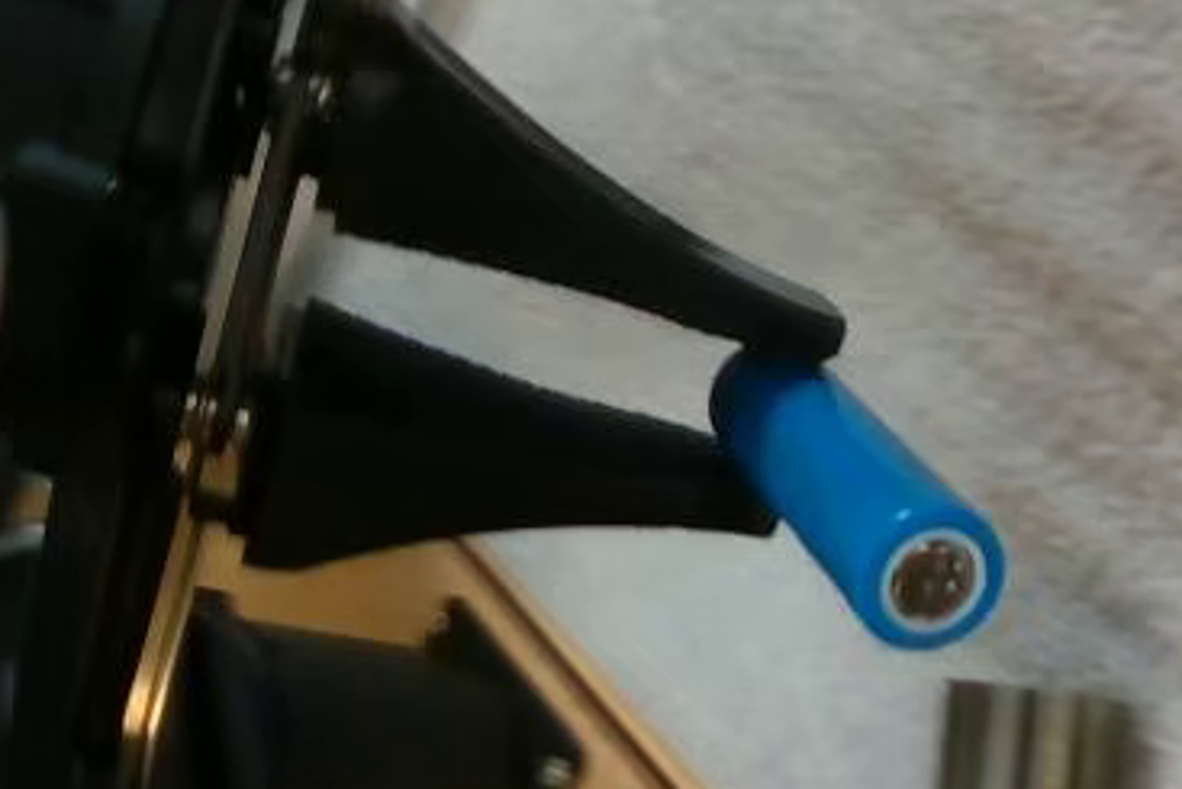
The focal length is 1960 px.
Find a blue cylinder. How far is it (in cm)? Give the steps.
Location: (906, 552)
Edges: (806, 542), (904, 444)
Size in the image = √((904 − 806)² + (542 − 444)²) = 139 px
Actual size ≈ 1.7 cm
Depth = focal length × actual size ÷ size in the image = 1960 × 1.7 ÷ 139 = 24.0 cm
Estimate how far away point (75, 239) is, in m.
0.218
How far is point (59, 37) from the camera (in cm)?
21.8
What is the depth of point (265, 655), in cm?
50.4
